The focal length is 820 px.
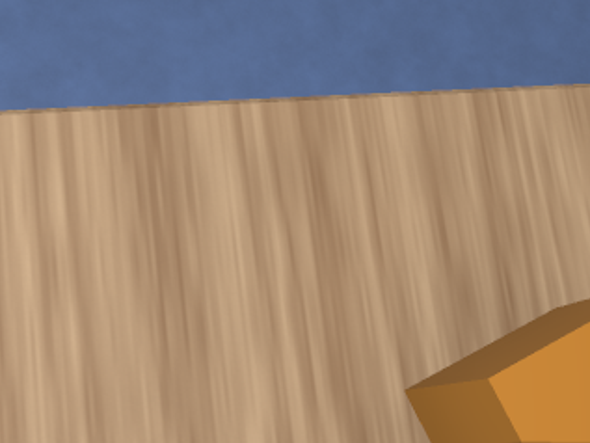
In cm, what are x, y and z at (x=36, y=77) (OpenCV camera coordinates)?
(-37.4, -20.9, 118.2)

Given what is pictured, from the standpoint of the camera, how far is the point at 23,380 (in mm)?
189

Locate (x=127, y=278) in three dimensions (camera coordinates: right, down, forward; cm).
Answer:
(-4.1, 1.4, 20.0)

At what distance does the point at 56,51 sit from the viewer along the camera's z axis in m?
1.198

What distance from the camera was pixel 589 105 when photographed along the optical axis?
9.45 inches

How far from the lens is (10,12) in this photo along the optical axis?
1.198 meters

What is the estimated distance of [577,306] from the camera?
203 millimetres

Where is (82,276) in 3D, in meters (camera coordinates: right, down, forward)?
(-0.051, 0.013, 0.198)

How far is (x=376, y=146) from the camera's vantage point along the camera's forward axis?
0.223 m

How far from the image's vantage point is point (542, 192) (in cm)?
23.0

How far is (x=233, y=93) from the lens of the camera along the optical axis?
1.241 m

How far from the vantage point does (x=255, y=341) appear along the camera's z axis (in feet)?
0.665
